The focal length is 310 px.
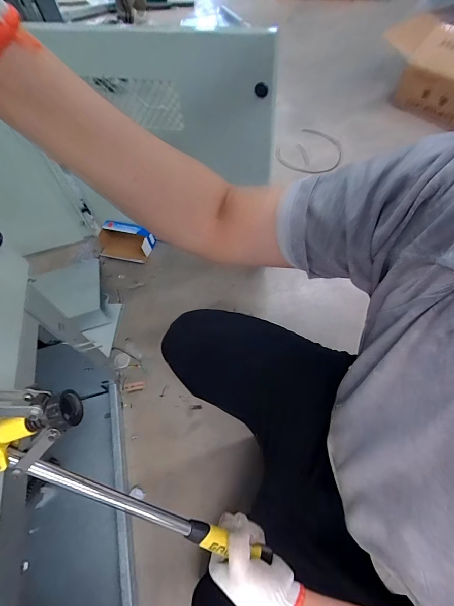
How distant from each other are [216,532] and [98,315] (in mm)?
935

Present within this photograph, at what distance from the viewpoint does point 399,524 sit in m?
0.312

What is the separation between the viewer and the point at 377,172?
26.8 centimetres

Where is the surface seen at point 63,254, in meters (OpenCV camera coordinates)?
(-0.732, -0.217, 1.390)

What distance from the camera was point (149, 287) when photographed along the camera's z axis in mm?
1283

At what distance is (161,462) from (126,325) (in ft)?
1.651

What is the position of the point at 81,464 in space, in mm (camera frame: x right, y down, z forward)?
(-423, 469, 902)

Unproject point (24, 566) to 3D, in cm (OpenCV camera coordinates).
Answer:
(-51.2, 66.5, 78.3)

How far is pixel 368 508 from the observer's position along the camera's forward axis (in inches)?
15.22

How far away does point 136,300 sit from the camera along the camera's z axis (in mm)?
1251

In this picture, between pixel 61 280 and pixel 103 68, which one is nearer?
pixel 103 68

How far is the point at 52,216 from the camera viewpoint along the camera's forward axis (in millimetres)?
1399

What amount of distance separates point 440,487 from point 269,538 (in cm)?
40.8

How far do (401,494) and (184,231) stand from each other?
0.353 metres

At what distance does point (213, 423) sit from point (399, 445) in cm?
70.7

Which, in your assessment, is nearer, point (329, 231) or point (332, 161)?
point (329, 231)

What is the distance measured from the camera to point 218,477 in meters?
0.903

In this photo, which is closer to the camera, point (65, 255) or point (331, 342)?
point (331, 342)

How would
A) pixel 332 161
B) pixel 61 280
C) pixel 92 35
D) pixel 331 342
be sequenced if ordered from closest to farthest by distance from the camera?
pixel 92 35 → pixel 331 342 → pixel 61 280 → pixel 332 161

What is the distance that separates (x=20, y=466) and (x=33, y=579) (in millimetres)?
761

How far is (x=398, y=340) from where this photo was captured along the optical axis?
28.5 cm

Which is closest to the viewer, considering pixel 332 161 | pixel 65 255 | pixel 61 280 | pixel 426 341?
pixel 426 341

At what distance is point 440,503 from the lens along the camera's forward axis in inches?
9.94
